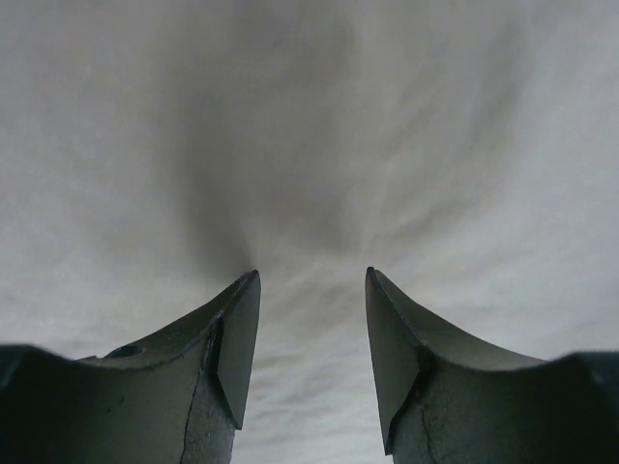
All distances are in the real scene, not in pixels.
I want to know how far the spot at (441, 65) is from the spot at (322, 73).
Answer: 41 millimeters
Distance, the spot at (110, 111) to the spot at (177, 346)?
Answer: 76 millimeters
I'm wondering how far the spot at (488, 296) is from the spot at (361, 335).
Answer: 71 millimeters
